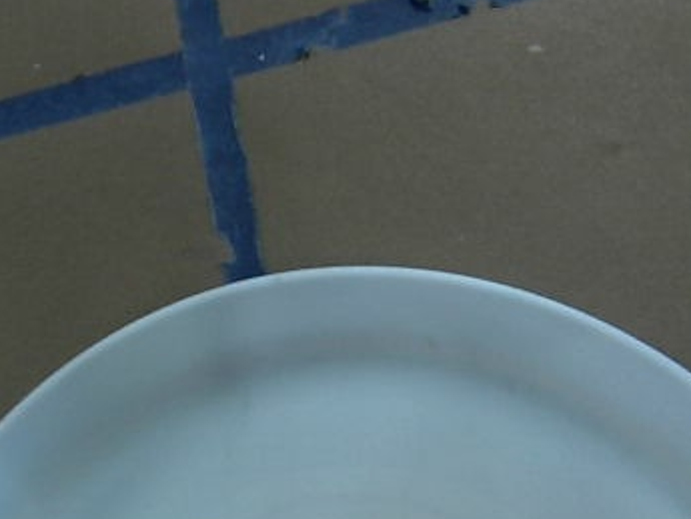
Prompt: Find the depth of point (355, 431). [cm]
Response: About 18.3 centimeters

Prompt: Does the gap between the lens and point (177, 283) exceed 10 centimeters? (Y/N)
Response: Y

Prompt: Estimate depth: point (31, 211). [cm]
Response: About 21.1 centimeters

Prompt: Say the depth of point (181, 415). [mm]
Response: About 186 millimeters

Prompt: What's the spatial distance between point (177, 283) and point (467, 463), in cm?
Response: About 7.3 centimeters

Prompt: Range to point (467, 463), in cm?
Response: About 17.9 centimeters

